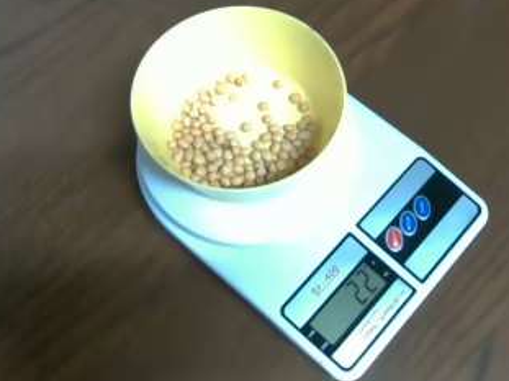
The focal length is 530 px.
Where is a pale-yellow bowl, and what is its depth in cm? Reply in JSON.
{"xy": [236, 38], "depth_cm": 32.5}
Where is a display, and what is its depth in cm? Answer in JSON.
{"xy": [352, 298], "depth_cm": 32.4}
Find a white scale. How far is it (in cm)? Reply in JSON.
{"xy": [334, 254], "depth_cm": 32.9}
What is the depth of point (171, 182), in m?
0.31
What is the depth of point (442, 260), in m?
0.34
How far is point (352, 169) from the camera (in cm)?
34.4
